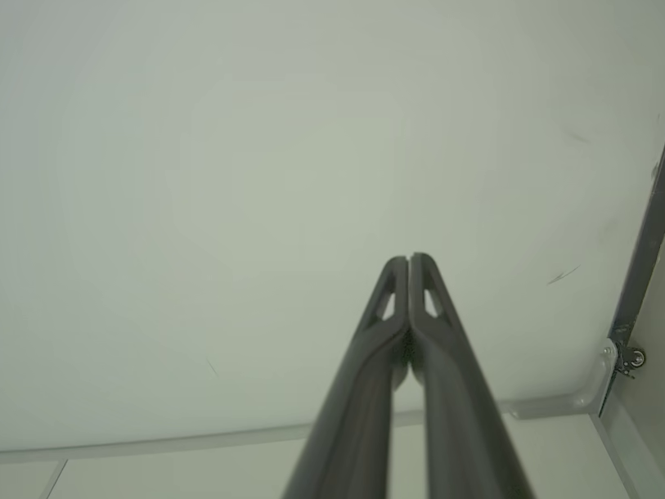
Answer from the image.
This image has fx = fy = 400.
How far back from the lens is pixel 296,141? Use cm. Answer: 54.6
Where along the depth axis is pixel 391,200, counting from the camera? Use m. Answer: 0.590
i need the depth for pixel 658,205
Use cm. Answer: 56.4
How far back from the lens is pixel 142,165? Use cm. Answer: 57.4
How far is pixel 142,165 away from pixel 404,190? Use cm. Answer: 35.2
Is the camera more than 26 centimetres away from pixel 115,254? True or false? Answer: true
